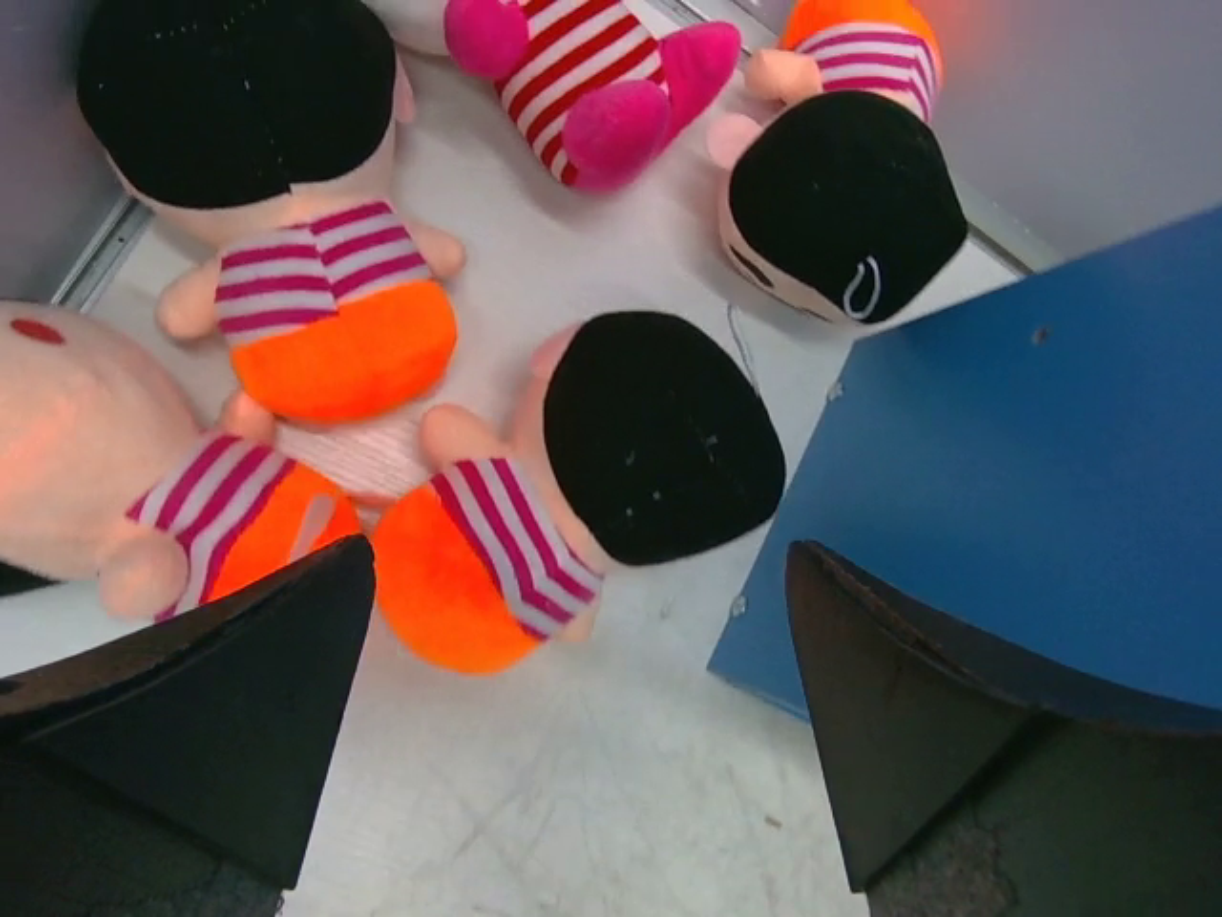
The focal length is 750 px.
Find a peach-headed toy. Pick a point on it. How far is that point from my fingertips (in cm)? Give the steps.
Where the fingertips would meet: pixel (581, 553), depth ≈ 14.9 cm
Peach-headed toy: pixel (149, 505), depth ≈ 23.6 cm
Forward = object depth - fingertip depth = 23.6 - 14.9 = 8.7 cm
Right of the fingertips ≈ -14.0 cm
Down from the fingertips ≈ -0.5 cm
Distance = sqrt(forward^2 + right^2 + down^2) = sqrt(8.7^2 + (-14.0)^2 + (-0.5)^2) = 16.5 cm
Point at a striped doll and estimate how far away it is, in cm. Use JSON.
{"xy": [596, 90], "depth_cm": 30.2}
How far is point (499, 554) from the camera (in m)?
0.280
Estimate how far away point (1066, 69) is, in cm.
36.9
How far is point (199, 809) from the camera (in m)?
0.087
